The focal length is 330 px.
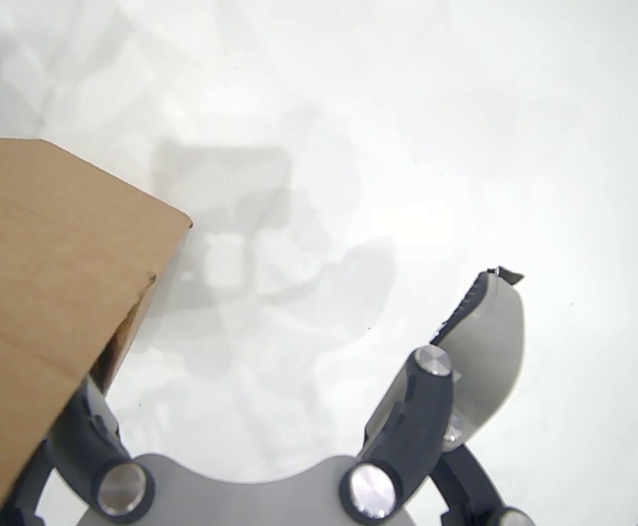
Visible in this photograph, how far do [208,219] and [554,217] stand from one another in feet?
0.63

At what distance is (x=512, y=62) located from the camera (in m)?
0.17

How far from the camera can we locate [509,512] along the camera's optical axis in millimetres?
73

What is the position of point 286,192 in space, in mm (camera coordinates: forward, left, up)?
(166, 19, 35)

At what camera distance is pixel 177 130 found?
146 mm

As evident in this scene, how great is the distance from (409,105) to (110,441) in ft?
0.58

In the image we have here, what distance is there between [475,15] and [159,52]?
146 millimetres

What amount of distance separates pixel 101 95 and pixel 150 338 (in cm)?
12.6

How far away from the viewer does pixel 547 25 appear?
0.552ft

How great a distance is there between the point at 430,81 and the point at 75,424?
18.9cm

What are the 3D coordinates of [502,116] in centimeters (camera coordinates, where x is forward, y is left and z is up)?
(17.8, -9.0, 7.3)

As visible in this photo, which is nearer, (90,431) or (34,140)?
(90,431)

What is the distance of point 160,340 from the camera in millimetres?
176

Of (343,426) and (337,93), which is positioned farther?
(343,426)

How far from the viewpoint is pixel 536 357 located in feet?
0.78

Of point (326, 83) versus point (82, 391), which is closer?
point (82, 391)

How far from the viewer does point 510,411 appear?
0.815 ft

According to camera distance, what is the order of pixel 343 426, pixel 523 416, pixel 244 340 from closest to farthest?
pixel 244 340, pixel 343 426, pixel 523 416

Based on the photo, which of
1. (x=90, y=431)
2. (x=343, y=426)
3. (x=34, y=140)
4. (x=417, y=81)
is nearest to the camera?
(x=90, y=431)

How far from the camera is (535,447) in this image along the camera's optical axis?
26.7cm

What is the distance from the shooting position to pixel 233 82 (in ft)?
0.48

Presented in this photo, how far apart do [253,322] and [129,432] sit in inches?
4.34

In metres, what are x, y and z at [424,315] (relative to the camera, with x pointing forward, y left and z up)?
(0.207, -0.059, -0.031)
